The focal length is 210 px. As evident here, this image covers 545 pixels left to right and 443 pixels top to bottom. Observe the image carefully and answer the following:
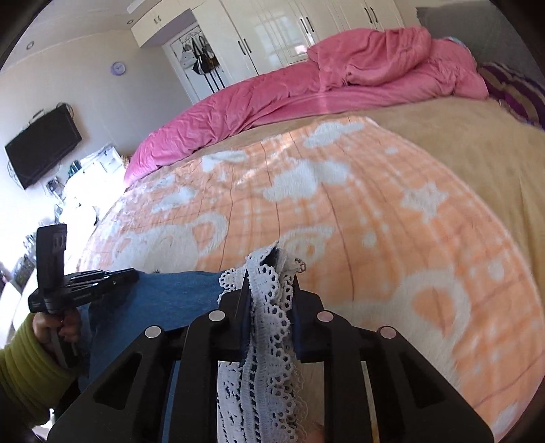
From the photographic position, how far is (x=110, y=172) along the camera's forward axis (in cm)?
138.2

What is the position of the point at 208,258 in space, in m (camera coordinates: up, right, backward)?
(-0.046, -0.082, -0.269)

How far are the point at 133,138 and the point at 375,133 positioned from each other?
8.298ft

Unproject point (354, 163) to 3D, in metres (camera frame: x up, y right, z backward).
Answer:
(0.094, 0.129, -0.294)

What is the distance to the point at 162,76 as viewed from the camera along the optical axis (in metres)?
2.289

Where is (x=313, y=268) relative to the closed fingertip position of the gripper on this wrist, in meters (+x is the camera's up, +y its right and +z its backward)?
(-0.006, 0.041, -0.069)

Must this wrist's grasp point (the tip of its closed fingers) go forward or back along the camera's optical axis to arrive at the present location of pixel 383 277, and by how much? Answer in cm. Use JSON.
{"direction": "forward", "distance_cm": 2.7}

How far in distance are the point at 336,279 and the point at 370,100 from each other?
573 millimetres

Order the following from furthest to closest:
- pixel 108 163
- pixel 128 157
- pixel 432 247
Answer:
pixel 128 157
pixel 108 163
pixel 432 247

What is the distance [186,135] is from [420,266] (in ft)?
2.990

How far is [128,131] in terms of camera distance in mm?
1847

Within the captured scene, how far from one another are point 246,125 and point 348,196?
0.622 meters

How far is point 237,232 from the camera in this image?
288mm

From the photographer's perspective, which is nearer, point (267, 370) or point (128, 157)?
point (267, 370)

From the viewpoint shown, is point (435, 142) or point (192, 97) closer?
point (435, 142)

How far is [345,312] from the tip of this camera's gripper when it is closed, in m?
0.070

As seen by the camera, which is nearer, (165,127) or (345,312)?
(345,312)

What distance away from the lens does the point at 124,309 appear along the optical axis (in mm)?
213

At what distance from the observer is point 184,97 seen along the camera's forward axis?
2799 millimetres

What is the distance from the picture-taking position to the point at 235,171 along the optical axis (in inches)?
17.03

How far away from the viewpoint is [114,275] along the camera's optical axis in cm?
22.1

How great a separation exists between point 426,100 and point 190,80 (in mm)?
3516

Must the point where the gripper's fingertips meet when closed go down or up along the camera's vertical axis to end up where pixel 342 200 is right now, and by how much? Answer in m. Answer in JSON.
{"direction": "up", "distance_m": 0.066}

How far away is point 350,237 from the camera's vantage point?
0.202m

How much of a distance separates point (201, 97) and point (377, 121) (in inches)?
135.74

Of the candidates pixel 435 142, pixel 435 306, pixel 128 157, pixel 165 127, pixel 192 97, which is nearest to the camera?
pixel 435 306

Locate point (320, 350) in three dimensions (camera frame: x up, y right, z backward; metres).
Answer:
(-0.043, 0.017, -0.060)
